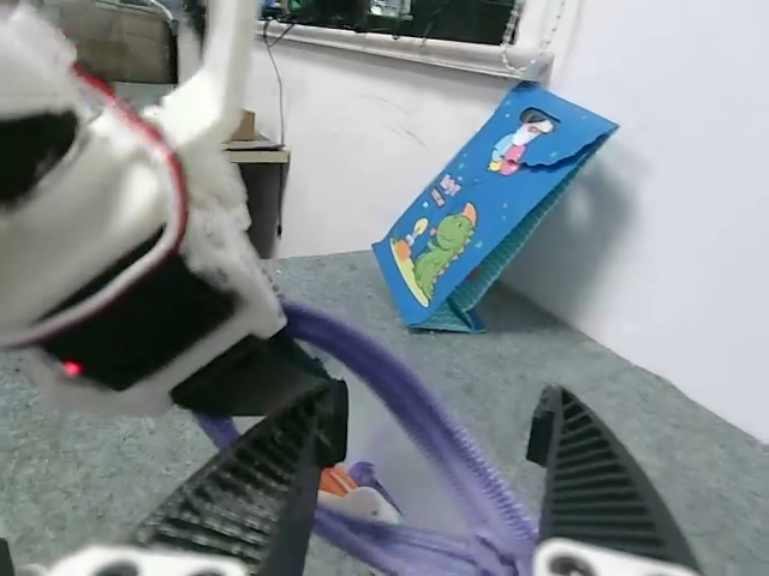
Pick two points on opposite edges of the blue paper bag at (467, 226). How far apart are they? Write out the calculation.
Physical size ≈ 27.8 cm
Edge pixels: (402, 319), (558, 97)
Size in the image = √((558 − 402)² + (319 − 97)²) = 271 px
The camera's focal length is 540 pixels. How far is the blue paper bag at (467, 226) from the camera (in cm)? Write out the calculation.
Distance from the camera = focal length × physical size / size in the image = 540 × 27.8 / 271 = 55.4 cm
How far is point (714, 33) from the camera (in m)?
0.466
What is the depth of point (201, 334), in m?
0.120
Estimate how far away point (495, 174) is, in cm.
57.7
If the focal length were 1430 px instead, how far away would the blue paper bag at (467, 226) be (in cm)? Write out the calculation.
Distance from the camera = focal length × physical size / size in the image = 1430 × 27.8 / 271 = 146.7 cm
